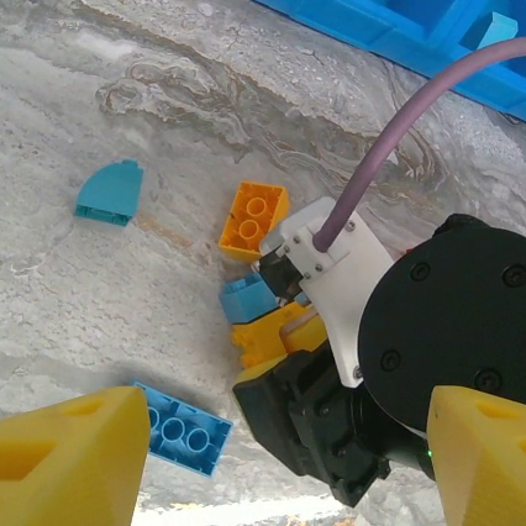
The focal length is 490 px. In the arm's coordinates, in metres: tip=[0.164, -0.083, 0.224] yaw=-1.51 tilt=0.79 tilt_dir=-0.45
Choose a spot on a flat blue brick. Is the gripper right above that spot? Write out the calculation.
Flat blue brick: at (178, 429)
Where the gripper would land: (125, 362)
Offset right in the image ≈ 0.028 m
Offset up in the image ≈ -0.036 m
Image right, in the arm's axes = (cos(yaw), sin(yaw)) = (cos(-1.51), sin(-1.51)) = (0.061, -0.998)
Image up, in the arm's axes = (-sin(yaw), cos(yaw)) = (0.998, 0.061)
Move = offset right × image right + offset up × image up = 0.028 × (0.061, -0.998) + (-0.036) × (0.998, 0.061) = (-0.034, -0.030) m
Target = tip + move = (0.164, -0.083) + (-0.034, -0.030) = (0.130, -0.113) m
Length of the move = √((-0.034)² + (-0.030)²) = 0.045 m
Lined up (within 0.02 m)? 0.045 ≥ 0.02, so no
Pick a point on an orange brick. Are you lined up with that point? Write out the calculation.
Orange brick: at (254, 219)
Where the gripper would land: (125, 362)
Offset right in the image ≈ 0.071 m
Offset up in the image ≈ 0.089 m
Image right, in the arm's axes = (cos(yaw), sin(yaw)) = (cos(-1.51), sin(-1.51)) = (0.061, -0.998)
Image up, in the arm's axes = (-sin(yaw), cos(yaw)) = (0.998, 0.061)
Move = offset right × image right + offset up × image up = 0.071 × (0.061, -0.998) + 0.089 × (0.998, 0.061) = (0.093, -0.065) m
Target = tip + move = (0.164, -0.083) + (0.093, -0.065) = (0.257, -0.148) m
Length of the move = √(0.093² + (-0.065)²) = 0.113 m
Lined up (within 0.02 m)? 0.113 ≥ 0.02, so no
